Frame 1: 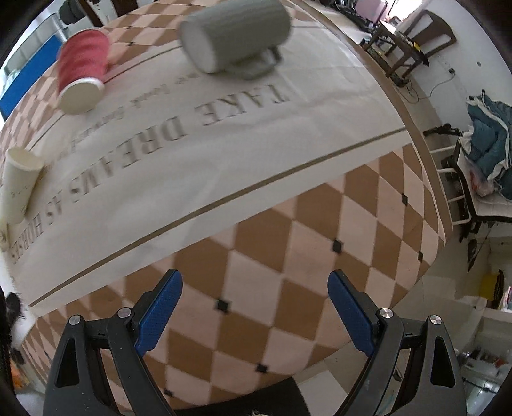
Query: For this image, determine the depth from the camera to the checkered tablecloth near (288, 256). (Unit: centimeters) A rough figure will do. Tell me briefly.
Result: Around 18cm.
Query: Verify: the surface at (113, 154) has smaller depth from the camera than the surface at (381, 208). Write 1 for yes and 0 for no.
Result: 1
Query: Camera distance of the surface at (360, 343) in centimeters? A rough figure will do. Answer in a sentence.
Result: I'd say 6cm.
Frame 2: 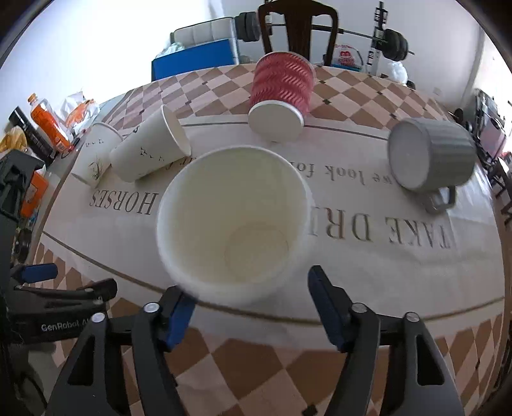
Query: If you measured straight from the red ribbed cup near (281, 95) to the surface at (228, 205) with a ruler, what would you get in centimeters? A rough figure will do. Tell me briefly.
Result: Close to 13cm.
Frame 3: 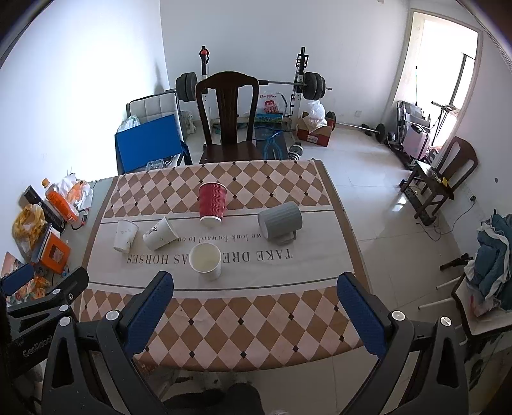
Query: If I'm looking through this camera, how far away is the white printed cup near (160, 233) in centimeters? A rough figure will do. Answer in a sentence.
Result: Its depth is about 50cm.
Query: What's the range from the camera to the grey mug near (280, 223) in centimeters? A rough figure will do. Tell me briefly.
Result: Around 51cm.
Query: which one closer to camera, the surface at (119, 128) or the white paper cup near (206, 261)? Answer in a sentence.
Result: That's the white paper cup near (206, 261).
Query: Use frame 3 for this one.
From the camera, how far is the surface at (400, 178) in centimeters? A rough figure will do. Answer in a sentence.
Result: The depth is 188cm.
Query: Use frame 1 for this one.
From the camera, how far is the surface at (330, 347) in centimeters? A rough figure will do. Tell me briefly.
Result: Depth: 17cm.
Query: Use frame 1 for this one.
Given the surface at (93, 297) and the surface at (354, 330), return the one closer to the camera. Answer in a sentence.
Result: That's the surface at (354, 330).
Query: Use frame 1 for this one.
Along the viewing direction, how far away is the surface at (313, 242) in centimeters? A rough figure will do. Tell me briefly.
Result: Somewhere near 18cm.
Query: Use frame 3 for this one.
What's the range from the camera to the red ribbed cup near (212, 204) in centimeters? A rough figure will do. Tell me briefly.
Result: About 55cm from the camera.
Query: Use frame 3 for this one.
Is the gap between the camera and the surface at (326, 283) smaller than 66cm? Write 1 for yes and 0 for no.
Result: 1
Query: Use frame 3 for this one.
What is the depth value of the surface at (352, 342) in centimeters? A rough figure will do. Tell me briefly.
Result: Depth: 38cm.
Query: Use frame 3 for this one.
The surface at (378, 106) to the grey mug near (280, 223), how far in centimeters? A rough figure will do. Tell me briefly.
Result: Close to 290cm.
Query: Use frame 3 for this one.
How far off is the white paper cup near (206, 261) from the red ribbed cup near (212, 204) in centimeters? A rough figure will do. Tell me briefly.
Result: 17cm
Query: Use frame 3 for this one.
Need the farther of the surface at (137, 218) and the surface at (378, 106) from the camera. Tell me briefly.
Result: The surface at (378, 106), I'd say.
